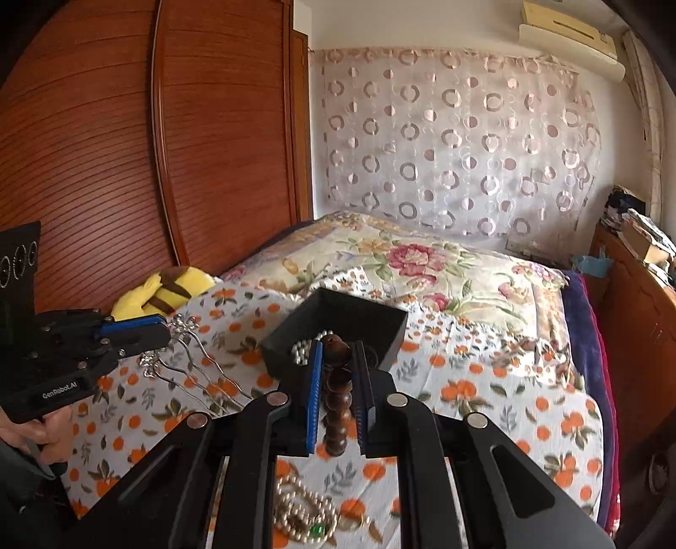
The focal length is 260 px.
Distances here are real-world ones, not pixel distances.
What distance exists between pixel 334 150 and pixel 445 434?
7.595ft

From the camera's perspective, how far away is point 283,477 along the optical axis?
18.7 cm

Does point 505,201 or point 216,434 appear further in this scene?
point 505,201

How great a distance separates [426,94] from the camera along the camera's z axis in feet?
4.756

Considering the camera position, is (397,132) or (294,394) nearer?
(294,394)

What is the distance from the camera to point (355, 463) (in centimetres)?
20.1

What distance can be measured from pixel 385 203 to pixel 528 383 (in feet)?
6.573

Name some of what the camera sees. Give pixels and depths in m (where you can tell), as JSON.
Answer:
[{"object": "dark wooden bead bracelet", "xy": [336, 406]}, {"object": "wooden wardrobe", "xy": [168, 148], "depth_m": 0.662}, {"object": "comb", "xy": [189, 359], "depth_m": 0.308}, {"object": "pearl necklace", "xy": [303, 511]}]

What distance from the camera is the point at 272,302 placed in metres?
0.422

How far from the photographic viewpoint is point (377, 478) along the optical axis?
18.6 cm

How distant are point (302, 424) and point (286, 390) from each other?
0.66 inches

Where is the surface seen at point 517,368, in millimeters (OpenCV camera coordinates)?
(440, 204, 499)

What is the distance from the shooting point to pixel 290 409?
0.252 feet

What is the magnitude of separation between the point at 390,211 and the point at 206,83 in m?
1.710

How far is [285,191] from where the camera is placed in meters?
1.288

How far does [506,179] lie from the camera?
1.476 meters

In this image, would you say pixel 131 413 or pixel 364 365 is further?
pixel 131 413

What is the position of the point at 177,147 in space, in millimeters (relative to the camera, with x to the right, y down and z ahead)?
(-557, -481, 689)
